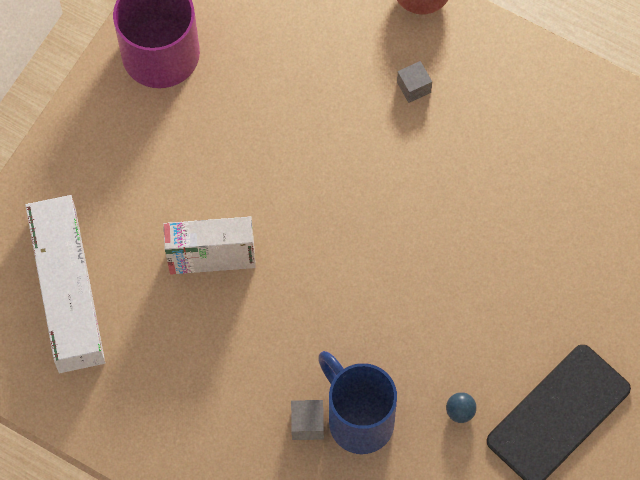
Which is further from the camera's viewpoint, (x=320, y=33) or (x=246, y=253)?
(x=320, y=33)

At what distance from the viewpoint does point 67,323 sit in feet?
6.745

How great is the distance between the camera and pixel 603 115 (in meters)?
2.182

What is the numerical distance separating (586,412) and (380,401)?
0.208m

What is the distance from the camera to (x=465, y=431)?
6.743ft

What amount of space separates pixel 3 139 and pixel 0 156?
2.7 cm

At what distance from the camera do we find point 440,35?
2218 millimetres

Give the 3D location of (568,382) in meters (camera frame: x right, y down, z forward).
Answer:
(0.252, 0.145, 2.065)

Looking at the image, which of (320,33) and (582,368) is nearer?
(582,368)

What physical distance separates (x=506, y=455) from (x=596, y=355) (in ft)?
0.465

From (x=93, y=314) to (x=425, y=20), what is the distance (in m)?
0.496

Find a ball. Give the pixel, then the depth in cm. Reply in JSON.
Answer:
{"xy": [461, 407], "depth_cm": 203.3}

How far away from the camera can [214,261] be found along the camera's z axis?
2.093 m

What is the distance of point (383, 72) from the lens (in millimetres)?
2203

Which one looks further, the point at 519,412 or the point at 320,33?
the point at 320,33

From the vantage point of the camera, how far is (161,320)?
6.892 feet

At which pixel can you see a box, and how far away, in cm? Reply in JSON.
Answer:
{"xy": [65, 284], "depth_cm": 207.1}

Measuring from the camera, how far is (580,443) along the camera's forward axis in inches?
80.45

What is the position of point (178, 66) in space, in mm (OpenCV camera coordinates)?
(-151, -185, 2163)
